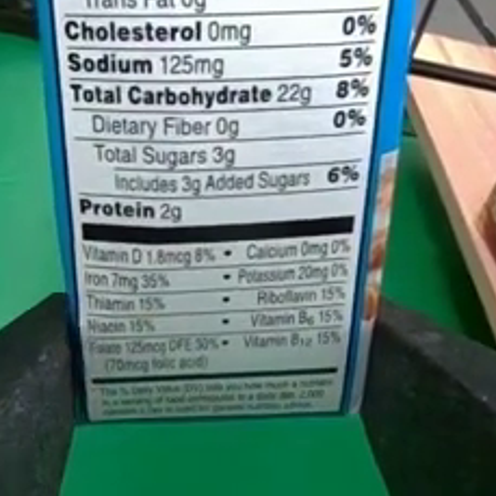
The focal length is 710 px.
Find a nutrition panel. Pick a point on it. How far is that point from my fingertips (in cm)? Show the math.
Where the fingertips would meet: at (233, 327), depth ≈ 10.9 cm
Nutrition panel: at (224, 150), depth ≈ 8.6 cm
Forward = object depth - fingertip depth = 8.6 - 10.9 = -2.3 cm
Right of the fingertips ≈ -0.3 cm
Down from the fingertips ≈ -2.5 cm
Straight-line distance = √(forward² + right² + down²) = √((-2.3)² + (-0.3)² + (-2.5)²) = 3.4 cm
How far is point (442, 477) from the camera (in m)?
0.079
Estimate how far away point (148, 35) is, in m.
0.080
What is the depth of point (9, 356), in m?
0.081
